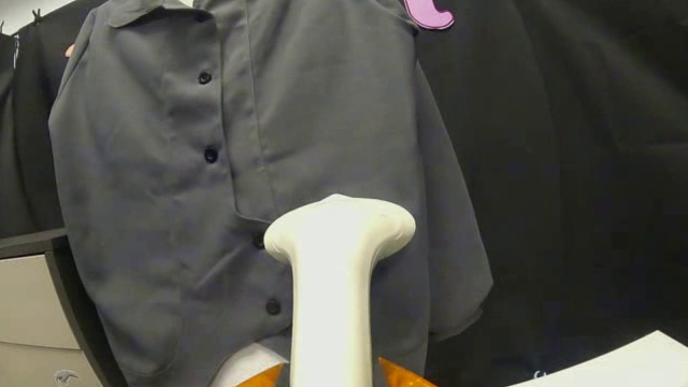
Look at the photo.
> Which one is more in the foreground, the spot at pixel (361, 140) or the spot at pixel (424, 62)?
The spot at pixel (361, 140).
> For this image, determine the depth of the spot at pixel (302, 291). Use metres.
Approximately 0.142m.
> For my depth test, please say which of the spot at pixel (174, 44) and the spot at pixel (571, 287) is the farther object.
The spot at pixel (571, 287).
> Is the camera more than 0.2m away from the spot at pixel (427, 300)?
Yes.
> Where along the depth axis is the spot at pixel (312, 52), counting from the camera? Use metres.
Approximately 0.344m.
